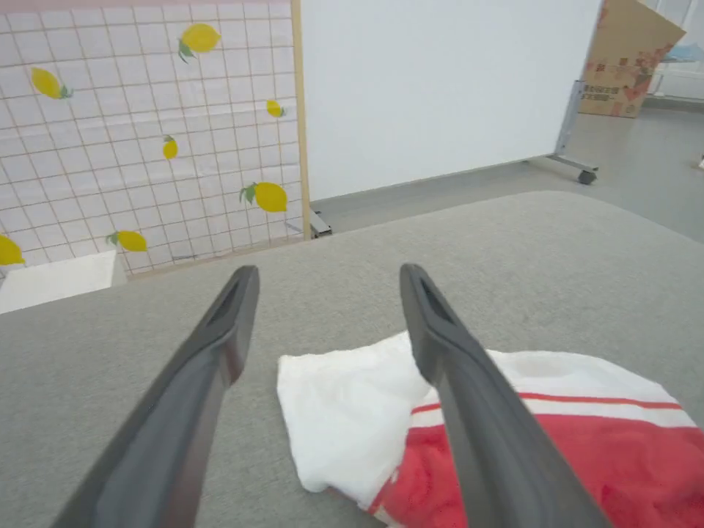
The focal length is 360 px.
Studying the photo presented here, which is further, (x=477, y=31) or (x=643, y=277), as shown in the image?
(x=477, y=31)

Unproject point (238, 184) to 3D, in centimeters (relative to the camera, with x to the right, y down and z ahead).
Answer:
(-27.0, -19.1, 82.3)

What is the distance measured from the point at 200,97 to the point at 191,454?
781 millimetres

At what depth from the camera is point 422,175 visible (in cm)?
133.8

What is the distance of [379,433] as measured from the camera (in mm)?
214

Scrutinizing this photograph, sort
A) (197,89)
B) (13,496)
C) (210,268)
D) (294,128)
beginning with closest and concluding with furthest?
(13,496) < (210,268) < (197,89) < (294,128)

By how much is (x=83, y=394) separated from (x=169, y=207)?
2.069 ft

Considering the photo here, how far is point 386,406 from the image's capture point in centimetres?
22.9

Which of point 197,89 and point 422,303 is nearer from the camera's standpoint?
point 422,303

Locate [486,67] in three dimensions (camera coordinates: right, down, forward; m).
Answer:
(0.452, -0.663, 1.218)

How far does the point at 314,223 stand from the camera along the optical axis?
3.387 ft

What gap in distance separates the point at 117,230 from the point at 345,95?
717mm

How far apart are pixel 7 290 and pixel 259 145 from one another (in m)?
0.61

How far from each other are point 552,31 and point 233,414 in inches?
62.71

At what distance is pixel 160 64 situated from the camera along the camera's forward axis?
62.3cm

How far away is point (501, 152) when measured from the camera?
4.825 feet

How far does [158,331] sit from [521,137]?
5.153 feet

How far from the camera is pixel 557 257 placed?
1.316 feet

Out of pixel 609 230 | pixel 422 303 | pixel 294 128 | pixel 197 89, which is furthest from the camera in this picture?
pixel 294 128

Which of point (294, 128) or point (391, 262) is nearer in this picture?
point (391, 262)

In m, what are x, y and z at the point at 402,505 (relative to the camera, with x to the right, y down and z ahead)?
(0.022, 0.108, 0.164)

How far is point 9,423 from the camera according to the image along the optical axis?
0.676 ft

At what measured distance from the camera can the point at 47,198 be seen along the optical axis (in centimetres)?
64.4
